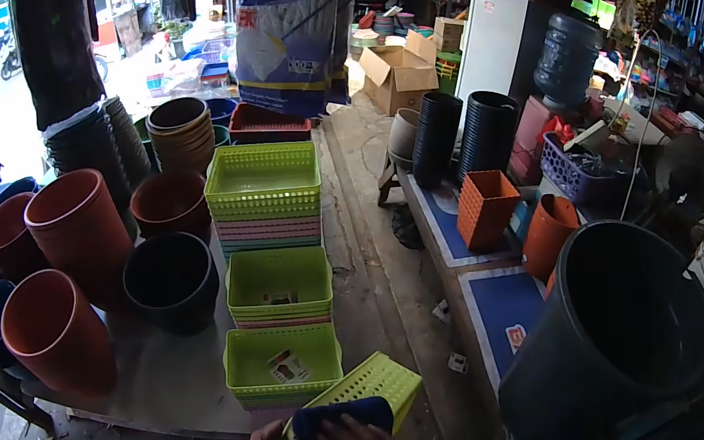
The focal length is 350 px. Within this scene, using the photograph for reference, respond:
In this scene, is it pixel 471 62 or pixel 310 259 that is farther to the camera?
pixel 471 62

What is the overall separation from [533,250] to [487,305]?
0.278 metres

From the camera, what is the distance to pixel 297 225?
87.6 centimetres

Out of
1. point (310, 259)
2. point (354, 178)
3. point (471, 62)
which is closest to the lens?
point (310, 259)

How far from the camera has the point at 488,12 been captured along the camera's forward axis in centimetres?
146.2

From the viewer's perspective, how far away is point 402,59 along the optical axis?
3.529 metres

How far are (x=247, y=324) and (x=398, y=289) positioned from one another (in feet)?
3.915

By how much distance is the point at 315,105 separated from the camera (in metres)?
0.505

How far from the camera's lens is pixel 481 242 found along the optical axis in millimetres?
1375

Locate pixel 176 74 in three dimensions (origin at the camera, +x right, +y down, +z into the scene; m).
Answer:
(-1.426, -1.173, 2.380)

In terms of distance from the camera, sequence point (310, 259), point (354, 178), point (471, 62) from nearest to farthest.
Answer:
point (310, 259)
point (471, 62)
point (354, 178)

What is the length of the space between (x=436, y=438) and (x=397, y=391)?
1070 mm

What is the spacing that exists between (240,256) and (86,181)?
54.8 cm

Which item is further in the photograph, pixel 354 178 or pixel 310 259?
pixel 354 178

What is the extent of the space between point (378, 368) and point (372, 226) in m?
1.703

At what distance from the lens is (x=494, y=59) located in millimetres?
1584

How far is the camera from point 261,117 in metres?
1.755

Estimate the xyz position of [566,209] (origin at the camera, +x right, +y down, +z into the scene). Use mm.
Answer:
(810, -29, 1128)

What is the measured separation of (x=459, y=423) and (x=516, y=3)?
75.81 inches

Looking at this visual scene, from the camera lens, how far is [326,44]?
17.61 inches

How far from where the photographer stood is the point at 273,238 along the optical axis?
0.887 meters

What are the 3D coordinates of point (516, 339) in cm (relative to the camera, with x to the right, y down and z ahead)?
(60.2, 44.0, 111.6)
